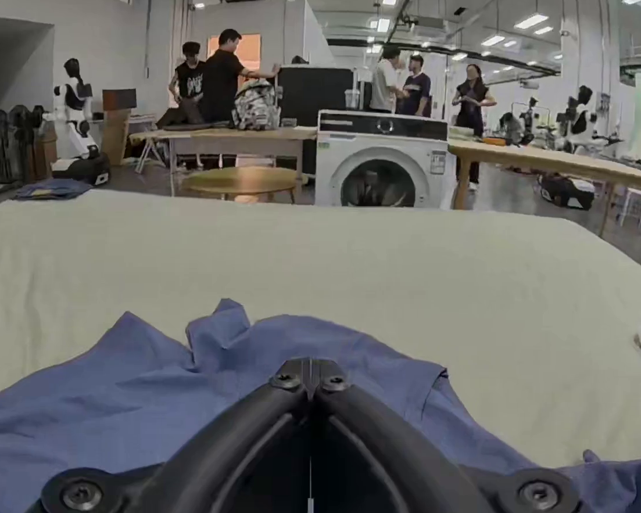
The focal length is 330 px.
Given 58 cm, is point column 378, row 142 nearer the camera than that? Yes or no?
No
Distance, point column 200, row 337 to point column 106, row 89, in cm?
610.7 cm
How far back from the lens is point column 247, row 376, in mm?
352 mm
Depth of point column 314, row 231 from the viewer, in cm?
79.3 cm
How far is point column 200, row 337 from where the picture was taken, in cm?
35.9 cm
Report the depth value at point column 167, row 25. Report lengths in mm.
4674 mm
